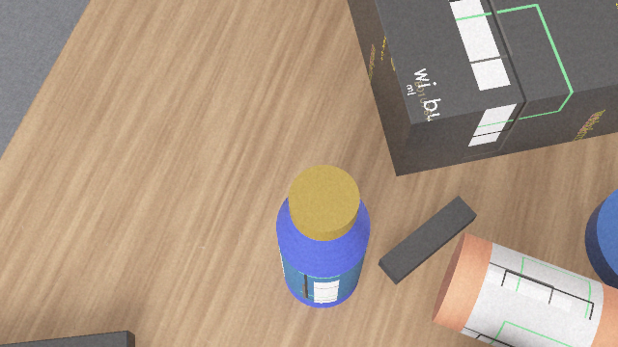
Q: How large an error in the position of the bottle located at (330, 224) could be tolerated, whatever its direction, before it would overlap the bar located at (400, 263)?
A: 1.1 centimetres
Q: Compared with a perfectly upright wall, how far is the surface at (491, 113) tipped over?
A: 1°
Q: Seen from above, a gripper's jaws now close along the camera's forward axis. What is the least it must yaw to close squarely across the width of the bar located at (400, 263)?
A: 39°
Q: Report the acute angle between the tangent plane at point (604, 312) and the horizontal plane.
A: 9°
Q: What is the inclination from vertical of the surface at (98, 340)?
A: 90°
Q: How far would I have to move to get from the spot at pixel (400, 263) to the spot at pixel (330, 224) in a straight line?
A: 11.9 centimetres
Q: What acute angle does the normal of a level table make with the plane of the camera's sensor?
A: 68°
